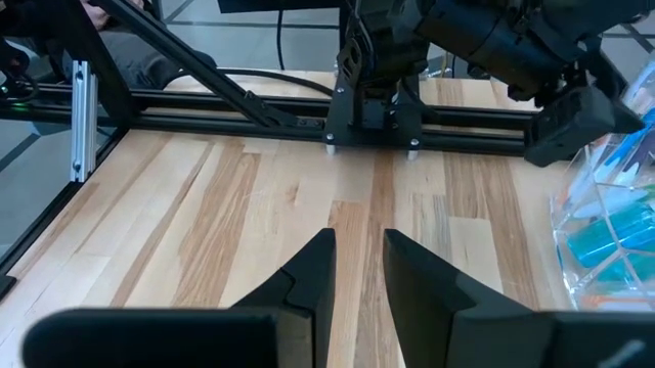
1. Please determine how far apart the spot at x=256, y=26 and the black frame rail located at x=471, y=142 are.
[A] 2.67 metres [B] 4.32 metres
A
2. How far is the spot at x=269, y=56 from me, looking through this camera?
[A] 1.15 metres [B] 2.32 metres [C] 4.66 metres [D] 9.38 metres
B
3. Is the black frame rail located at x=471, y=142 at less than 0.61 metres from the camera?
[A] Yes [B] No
A
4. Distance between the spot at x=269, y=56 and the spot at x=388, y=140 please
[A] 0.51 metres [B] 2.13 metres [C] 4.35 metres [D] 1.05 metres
B
